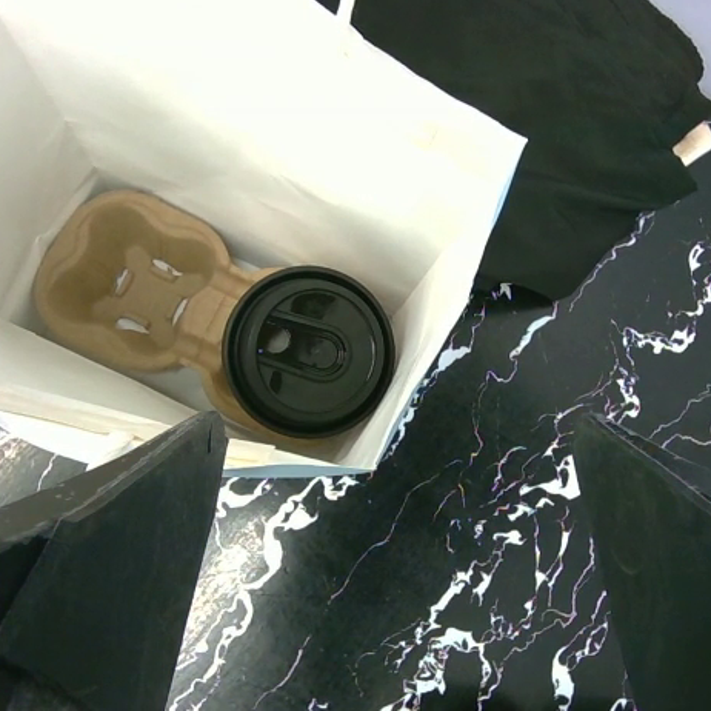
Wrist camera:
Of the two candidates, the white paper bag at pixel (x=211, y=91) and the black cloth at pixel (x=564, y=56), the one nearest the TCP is the white paper bag.
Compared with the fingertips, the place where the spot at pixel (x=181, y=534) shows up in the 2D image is lower.
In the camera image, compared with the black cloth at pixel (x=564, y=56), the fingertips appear lower.
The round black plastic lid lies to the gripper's left.
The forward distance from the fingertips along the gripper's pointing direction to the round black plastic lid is 12 centimeters.
